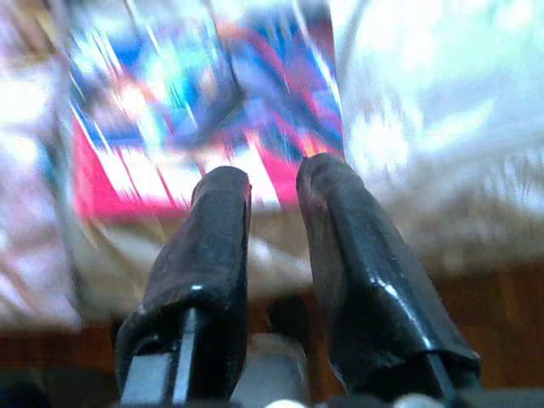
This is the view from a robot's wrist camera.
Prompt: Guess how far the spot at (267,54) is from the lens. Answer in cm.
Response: ~26 centimetres

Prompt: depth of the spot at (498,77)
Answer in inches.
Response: ~10 inches

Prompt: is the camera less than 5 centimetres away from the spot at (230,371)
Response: No

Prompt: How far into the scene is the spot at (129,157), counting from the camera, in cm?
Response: ~26 centimetres

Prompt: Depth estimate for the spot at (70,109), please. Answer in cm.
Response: ~27 centimetres

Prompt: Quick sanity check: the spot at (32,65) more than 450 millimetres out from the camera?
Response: No

